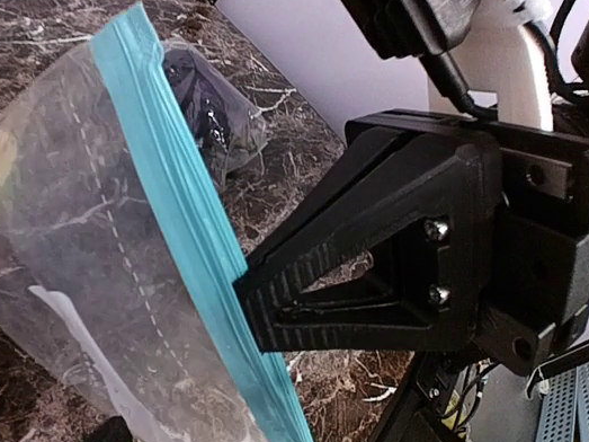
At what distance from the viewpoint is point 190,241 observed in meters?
0.09

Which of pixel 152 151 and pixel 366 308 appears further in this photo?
pixel 366 308

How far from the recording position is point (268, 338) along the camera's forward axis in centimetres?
10.1

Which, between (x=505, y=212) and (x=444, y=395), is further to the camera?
(x=444, y=395)

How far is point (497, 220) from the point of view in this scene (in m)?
0.10

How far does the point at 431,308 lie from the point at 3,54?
465 mm

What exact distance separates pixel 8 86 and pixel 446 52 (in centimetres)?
40.1

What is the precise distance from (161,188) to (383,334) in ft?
0.24

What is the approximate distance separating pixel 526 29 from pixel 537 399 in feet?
2.56

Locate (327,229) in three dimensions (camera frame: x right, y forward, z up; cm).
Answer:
(0.8, 9.6, -0.2)

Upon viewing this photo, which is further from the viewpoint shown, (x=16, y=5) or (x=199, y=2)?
(x=199, y=2)

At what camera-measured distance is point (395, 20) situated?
9.0 centimetres

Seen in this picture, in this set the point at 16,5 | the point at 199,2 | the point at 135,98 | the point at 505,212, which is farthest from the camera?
the point at 199,2

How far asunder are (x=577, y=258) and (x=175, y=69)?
388mm

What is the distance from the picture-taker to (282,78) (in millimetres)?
626

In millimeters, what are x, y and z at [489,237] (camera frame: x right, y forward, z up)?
(56, 101, -4)

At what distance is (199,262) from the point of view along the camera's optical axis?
9.3 cm

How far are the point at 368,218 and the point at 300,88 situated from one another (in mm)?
643

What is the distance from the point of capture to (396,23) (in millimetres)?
90

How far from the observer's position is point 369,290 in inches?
4.97

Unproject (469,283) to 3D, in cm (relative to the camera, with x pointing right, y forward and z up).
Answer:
(5.1, 10.4, -1.8)

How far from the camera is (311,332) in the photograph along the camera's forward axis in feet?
0.34

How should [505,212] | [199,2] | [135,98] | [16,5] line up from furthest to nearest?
[199,2], [16,5], [505,212], [135,98]
